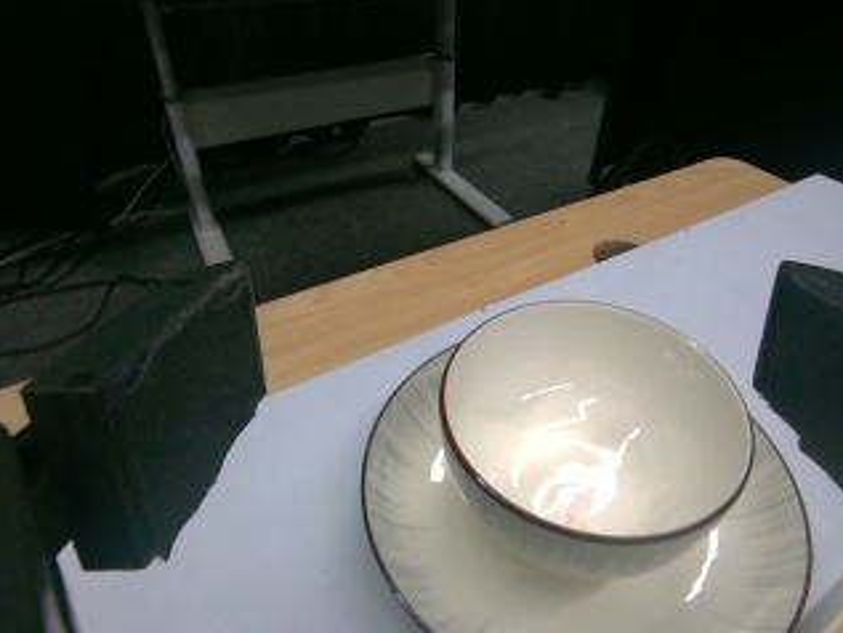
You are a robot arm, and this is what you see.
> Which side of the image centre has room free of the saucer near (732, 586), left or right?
left
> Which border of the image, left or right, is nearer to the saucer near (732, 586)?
right
